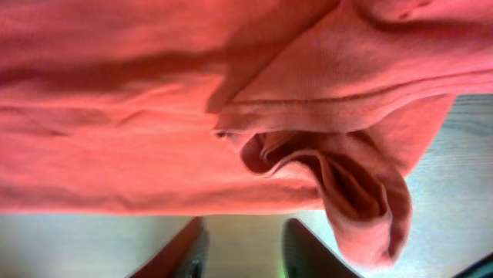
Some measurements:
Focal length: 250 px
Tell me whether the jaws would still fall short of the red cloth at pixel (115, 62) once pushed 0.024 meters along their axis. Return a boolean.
True
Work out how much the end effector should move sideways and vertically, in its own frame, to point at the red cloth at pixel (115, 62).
Left by 6.4 centimeters; up by 5.4 centimeters
